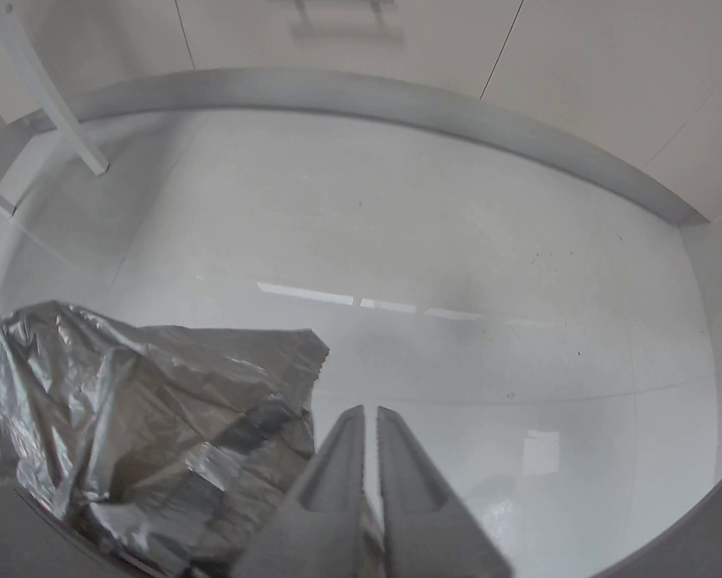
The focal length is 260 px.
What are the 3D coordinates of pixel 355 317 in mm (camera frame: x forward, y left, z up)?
(279, 6, -30)

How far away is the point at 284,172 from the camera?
0.356m

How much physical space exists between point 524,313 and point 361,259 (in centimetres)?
21.6

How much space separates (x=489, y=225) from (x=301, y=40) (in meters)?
0.379

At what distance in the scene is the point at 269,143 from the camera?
1.250 ft

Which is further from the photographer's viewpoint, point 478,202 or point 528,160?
point 528,160

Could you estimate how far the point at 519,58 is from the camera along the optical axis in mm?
246

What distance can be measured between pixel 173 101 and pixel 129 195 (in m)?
0.262

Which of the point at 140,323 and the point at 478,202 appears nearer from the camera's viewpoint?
the point at 140,323

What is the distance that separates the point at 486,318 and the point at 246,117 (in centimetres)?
52.0

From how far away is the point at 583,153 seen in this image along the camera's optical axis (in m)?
0.385

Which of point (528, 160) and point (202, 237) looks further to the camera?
point (528, 160)

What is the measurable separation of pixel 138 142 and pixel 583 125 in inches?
32.38

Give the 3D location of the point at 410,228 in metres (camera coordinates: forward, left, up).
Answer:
(0.332, -0.065, 0.078)

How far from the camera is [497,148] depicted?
1.425 ft

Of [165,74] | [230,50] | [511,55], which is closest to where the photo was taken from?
[511,55]

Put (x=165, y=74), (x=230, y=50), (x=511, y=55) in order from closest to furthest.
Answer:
(x=511, y=55), (x=230, y=50), (x=165, y=74)

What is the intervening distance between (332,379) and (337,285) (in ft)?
0.332

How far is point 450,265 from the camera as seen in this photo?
0.315 m

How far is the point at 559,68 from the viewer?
0.782ft

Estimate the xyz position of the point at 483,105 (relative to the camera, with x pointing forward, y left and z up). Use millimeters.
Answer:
(358, -208, 309)

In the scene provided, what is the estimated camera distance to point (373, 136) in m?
0.405

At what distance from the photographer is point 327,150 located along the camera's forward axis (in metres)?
0.381
